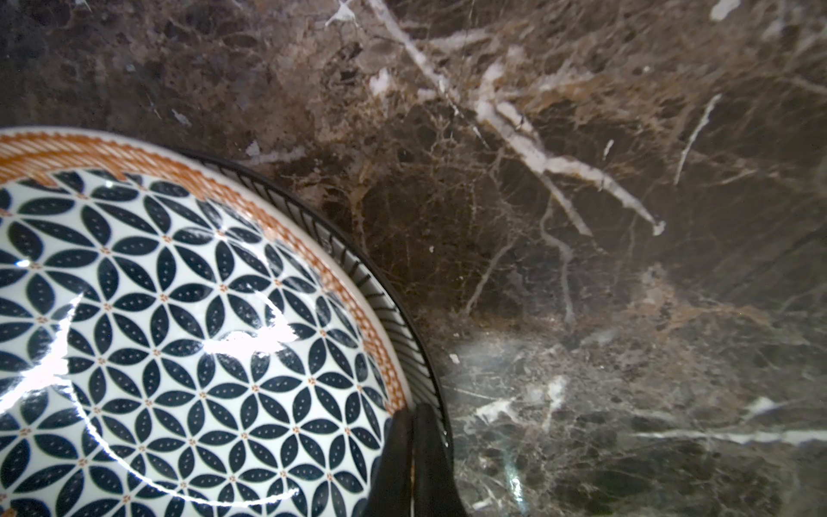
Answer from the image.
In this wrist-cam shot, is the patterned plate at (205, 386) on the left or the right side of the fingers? Left
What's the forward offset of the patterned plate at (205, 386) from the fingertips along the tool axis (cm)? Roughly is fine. 4 cm
